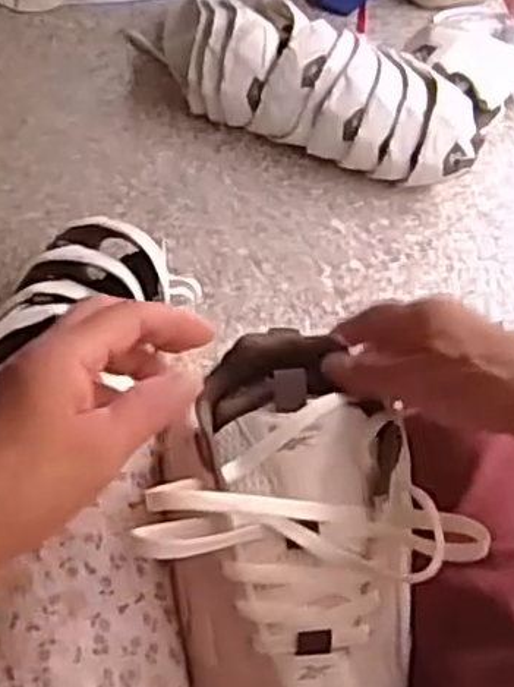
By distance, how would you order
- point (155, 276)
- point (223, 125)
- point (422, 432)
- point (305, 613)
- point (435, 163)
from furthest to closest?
point (223, 125) → point (435, 163) → point (155, 276) → point (422, 432) → point (305, 613)

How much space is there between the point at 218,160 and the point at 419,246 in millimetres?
289

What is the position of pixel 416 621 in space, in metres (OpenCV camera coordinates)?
(0.077, 0.132, 0.434)

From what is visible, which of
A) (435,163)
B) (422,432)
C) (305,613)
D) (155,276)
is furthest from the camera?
(435,163)

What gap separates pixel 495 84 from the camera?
1.220 m

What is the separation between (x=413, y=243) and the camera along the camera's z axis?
108.3cm

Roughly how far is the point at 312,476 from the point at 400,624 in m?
0.083

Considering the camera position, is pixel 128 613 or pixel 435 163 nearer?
pixel 128 613

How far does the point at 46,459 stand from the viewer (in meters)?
0.326

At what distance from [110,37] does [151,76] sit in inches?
4.16

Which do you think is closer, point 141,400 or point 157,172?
point 141,400

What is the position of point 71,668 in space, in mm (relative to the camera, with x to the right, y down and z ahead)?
(-77, 134, 384)

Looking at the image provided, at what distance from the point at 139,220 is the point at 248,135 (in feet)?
0.681

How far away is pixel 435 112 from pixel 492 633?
2.505 feet

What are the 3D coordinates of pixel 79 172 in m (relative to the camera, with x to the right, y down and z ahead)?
(-0.226, -0.220, 1.121)

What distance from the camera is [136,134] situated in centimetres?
117.2

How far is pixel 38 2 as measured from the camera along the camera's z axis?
50.73 inches

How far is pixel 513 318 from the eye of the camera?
1038mm

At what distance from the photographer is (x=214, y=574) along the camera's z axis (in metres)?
0.406

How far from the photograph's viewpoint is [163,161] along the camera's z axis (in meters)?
1.142

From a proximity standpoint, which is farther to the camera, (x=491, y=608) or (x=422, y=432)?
(x=422, y=432)

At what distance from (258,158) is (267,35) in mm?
163

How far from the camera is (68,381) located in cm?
34.8
